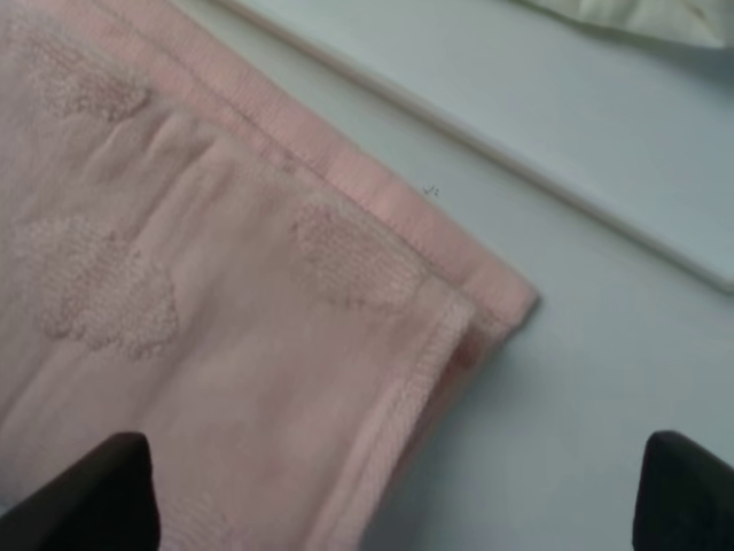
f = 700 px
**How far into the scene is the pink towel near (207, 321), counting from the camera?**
Approximately 19.0 centimeters.

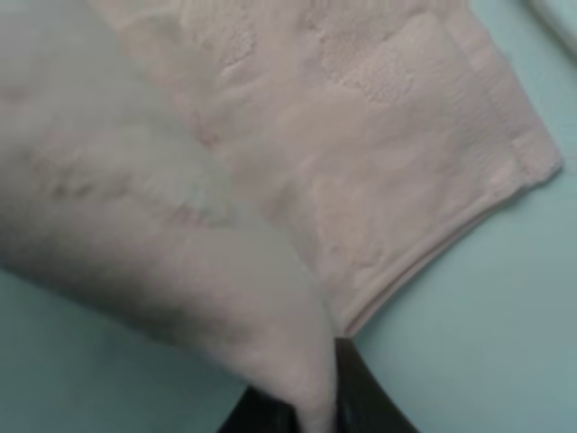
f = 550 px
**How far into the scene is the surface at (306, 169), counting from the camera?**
Approximately 20.2 centimeters.

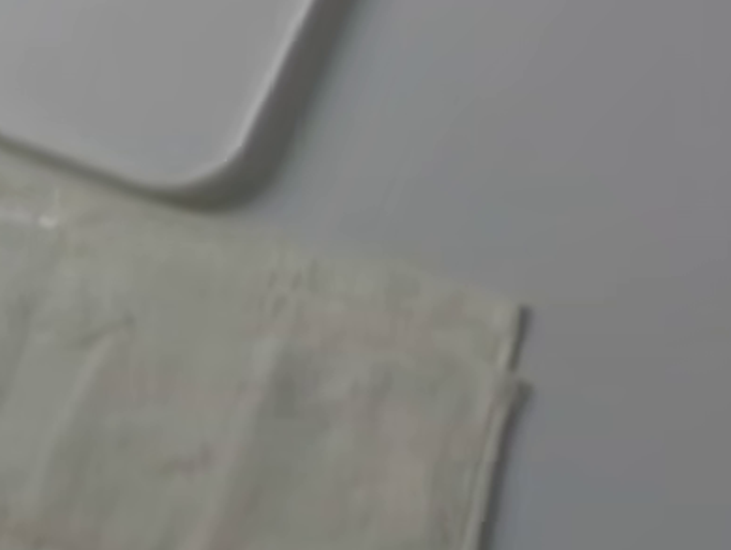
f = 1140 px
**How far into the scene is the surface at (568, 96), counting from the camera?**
Approximately 48.1 centimeters.

